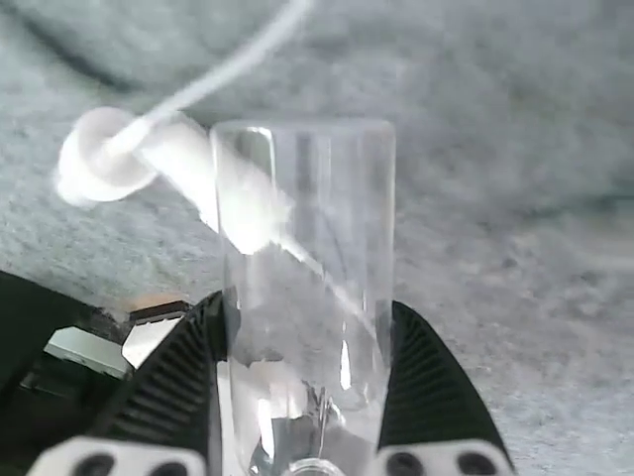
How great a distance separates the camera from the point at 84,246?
19.9 cm

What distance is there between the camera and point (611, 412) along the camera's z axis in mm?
190

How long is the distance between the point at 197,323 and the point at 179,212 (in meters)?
0.06

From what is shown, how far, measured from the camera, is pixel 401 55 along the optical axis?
0.11 metres

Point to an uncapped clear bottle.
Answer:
[306, 219]

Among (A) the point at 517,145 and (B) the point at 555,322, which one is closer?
(A) the point at 517,145

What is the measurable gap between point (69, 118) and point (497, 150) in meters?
0.13

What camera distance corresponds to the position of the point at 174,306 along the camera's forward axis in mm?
217

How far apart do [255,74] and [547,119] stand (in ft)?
0.24

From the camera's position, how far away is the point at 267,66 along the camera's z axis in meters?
0.12

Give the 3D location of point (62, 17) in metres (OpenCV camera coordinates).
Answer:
(-0.071, -0.060, 0.121)

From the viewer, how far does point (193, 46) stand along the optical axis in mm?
117

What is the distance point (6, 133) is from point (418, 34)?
14.7cm

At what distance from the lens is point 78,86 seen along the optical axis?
0.447ft

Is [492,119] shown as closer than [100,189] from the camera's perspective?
Yes

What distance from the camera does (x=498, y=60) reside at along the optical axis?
0.10 m

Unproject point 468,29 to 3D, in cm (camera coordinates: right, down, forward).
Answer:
(3.1, -4.6, 9.9)

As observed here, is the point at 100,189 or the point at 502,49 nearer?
the point at 502,49
